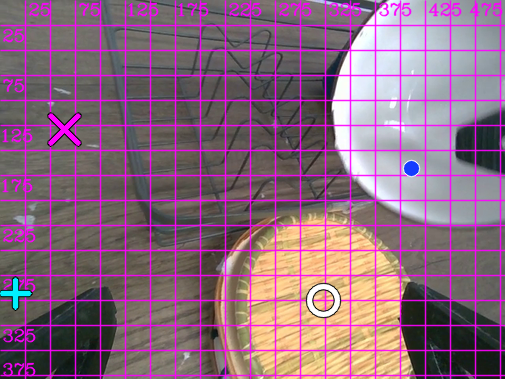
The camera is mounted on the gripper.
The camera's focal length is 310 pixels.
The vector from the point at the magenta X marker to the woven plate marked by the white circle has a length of 28 centimeters.
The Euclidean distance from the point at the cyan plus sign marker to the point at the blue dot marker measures 27 centimeters.
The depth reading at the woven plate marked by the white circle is 27 centimeters.
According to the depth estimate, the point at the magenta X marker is 29 centimeters from the camera.
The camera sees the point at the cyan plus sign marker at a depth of 22 centimeters.
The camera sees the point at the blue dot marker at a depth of 16 centimeters.
